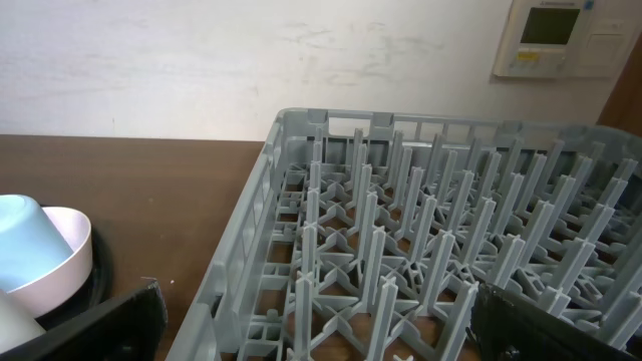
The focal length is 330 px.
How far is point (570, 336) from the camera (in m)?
0.063
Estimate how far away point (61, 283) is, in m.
0.271
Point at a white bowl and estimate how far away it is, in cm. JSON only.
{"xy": [41, 295], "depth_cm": 26.1}
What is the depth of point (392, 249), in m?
0.349
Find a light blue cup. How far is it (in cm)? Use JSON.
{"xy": [34, 247], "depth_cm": 26.0}
